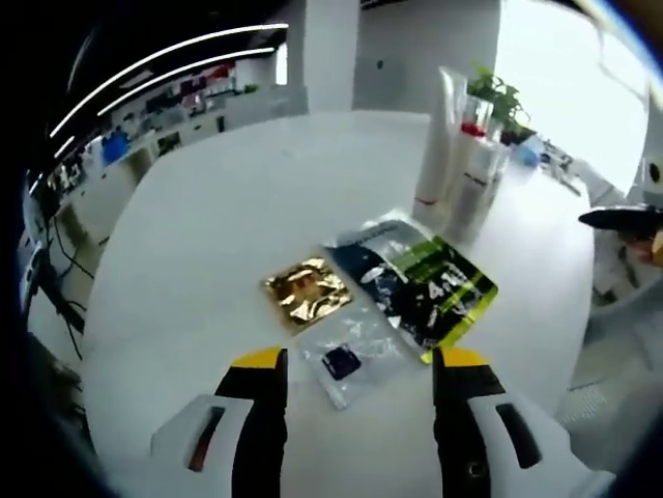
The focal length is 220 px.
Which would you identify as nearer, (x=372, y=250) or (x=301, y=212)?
(x=372, y=250)

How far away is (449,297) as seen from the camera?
0.602ft

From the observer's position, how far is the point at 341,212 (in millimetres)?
272

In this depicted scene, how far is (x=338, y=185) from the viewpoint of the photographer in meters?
0.32

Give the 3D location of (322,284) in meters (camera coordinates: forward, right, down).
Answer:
(0.192, -0.027, 0.026)

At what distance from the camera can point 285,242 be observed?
9.04 inches

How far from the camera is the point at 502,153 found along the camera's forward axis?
171 mm

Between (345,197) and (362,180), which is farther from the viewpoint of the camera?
(362,180)

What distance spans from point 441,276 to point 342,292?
0.314 ft

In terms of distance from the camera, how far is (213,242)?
226 millimetres

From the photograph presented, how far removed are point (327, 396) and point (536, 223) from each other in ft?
1.39

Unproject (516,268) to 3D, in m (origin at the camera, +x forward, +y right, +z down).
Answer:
(0.217, 0.202, 0.016)

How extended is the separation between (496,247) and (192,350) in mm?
350

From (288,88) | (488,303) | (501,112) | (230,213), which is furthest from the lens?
(288,88)

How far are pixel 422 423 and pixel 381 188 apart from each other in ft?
0.99

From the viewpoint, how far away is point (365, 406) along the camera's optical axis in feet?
0.40

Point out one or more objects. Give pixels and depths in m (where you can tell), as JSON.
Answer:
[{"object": "white round table", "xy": [206, 206], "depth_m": 0.280}, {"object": "clear sachet", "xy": [347, 358]}, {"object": "gold sachet", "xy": [307, 294], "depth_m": 0.184}]

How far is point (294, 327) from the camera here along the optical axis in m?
0.16
